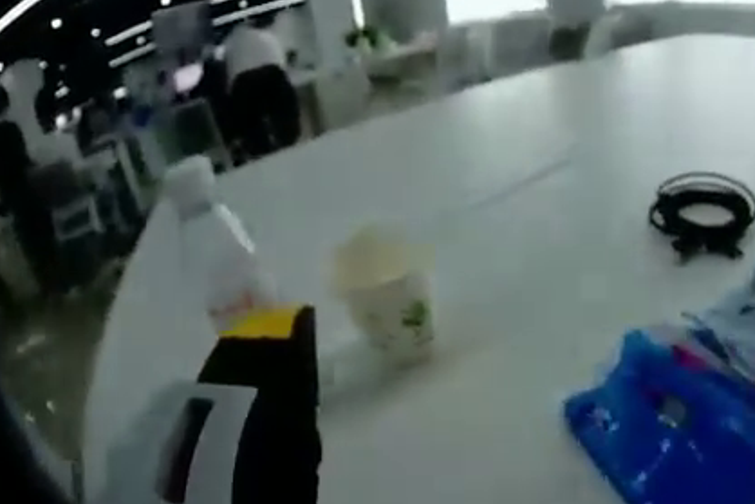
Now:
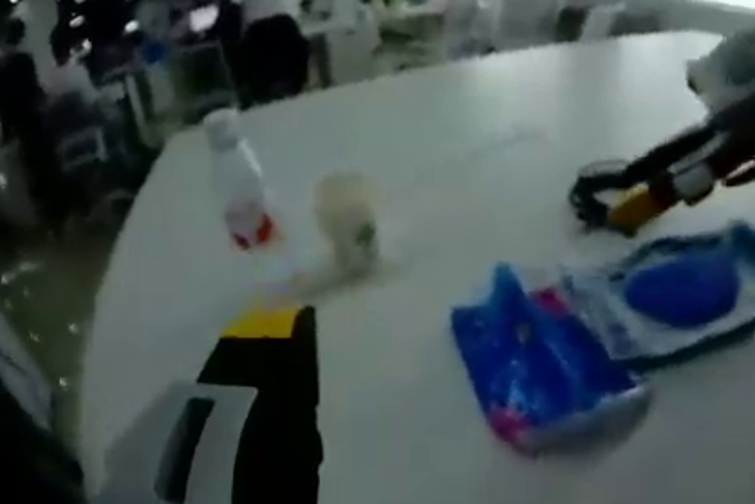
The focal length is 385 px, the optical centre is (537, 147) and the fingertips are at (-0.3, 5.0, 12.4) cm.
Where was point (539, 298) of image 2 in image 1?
[679, 361]
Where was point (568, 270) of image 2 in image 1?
[692, 314]
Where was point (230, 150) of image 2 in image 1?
[203, 215]
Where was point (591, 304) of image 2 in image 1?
[741, 351]
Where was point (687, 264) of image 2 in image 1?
out of view
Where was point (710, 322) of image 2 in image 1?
out of view
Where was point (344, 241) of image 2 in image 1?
[385, 327]
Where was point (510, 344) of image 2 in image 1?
[656, 430]
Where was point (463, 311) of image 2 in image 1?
[579, 400]
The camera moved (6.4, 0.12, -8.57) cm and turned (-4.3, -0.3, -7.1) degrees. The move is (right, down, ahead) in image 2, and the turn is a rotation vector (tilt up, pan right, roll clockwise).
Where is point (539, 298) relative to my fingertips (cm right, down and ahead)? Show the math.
In image 1: (679, 361)
Lens distortion: too large to triangulate
Depth by eye ≈ 29.3 cm
Right of the camera ≈ 0.1 cm
Down from the camera ≈ 12.2 cm
Offset = (right, down, depth) − fingertips = (0.1, 12.2, 29.3) − (-0.3, 5.0, 12.4) = (0.4, 7.2, 16.9) cm
Between the fingers? no
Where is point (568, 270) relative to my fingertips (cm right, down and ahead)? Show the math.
In image 1: (692, 314)
Lens distortion: too large to triangulate
Depth by eye ≈ 31.7 cm
Right of the camera ≈ 2.6 cm
Down from the camera ≈ 10.4 cm
Offset = (right, down, depth) − fingertips = (2.6, 10.4, 31.7) − (-0.3, 5.0, 12.4) = (2.9, 5.4, 19.3) cm
Between the fingers? no
